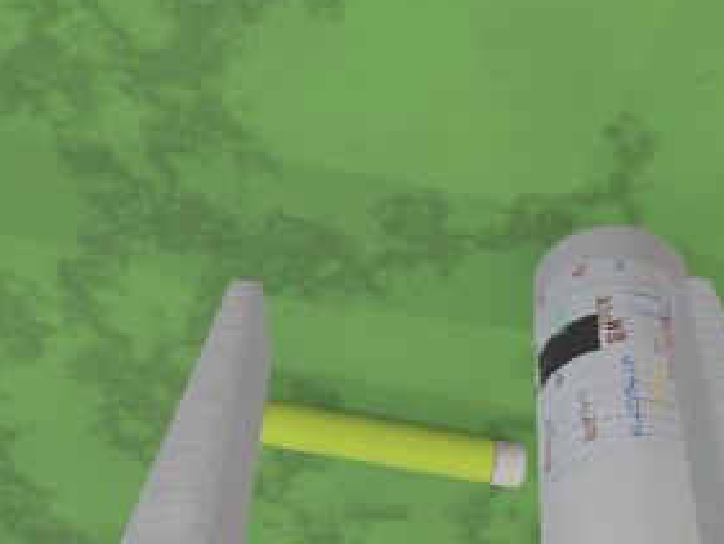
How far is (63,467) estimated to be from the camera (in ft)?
1.658

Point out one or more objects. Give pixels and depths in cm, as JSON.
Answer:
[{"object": "marker", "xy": [392, 444], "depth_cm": 46.8}, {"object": "bottle", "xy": [622, 488], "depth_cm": 34.3}]

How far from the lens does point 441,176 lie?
409 mm

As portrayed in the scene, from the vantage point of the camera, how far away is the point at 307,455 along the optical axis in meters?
0.493

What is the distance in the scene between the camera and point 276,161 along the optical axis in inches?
16.13
